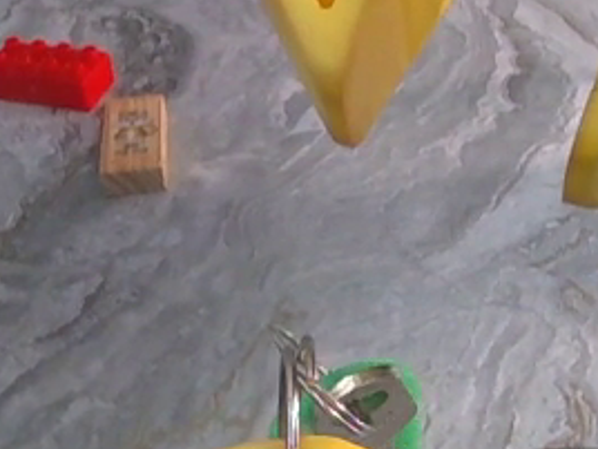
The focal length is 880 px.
1. Depth reading at point (480, 282)? Answer in a sentence.
Point (480, 282) sits 358 mm from the camera.
2. Looking at this photo, what's the depth of point (534, 351)? Answer in a sentence.
From where the picture was taken, point (534, 351) is about 331 mm away.
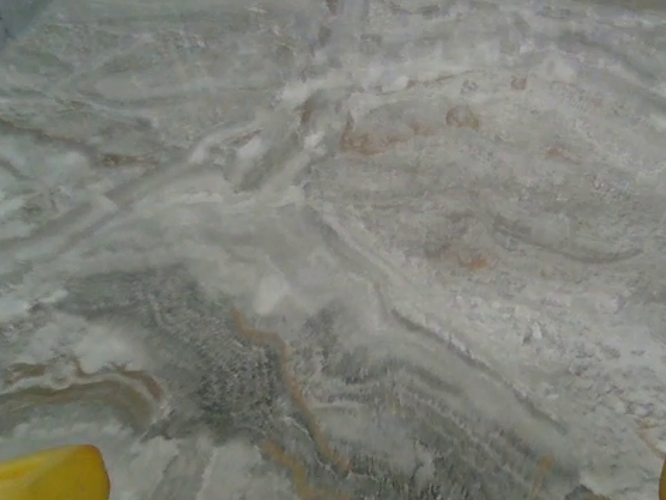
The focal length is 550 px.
3. Depth reading at point (268, 164)? Answer in a sentence.
Point (268, 164) sits 220 mm from the camera.
4. Looking at this photo, what's the depth of point (404, 434)? Answer in a sentence.
From where the picture was taken, point (404, 434) is about 146 mm away.
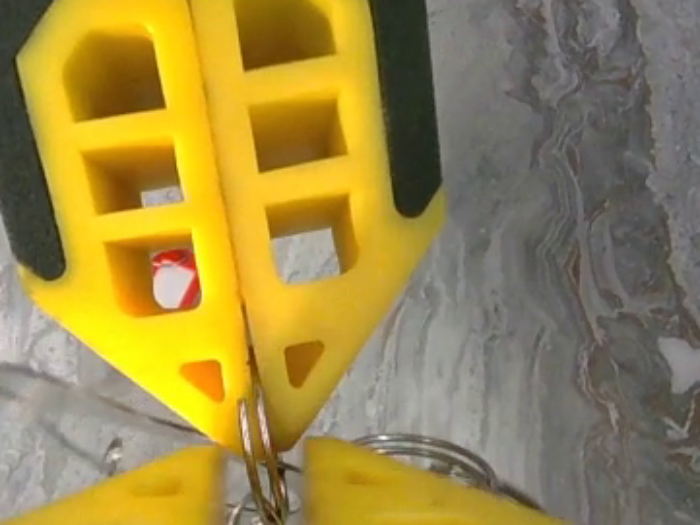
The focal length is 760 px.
5. Depth reading at point (600, 154)? Answer in a sentence.
Point (600, 154) sits 347 mm from the camera.
6. Looking at this photo, what's the depth of point (28, 477)? Answer in a sentence.
From where the picture was taken, point (28, 477) is about 261 mm away.
